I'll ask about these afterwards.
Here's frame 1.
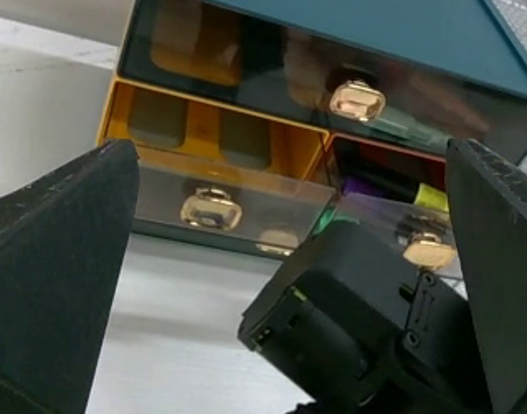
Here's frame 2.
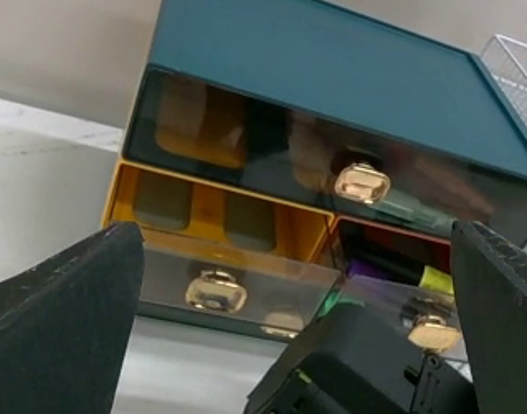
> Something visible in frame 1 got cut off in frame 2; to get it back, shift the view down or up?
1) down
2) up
1
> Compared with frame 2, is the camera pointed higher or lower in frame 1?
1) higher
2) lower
2
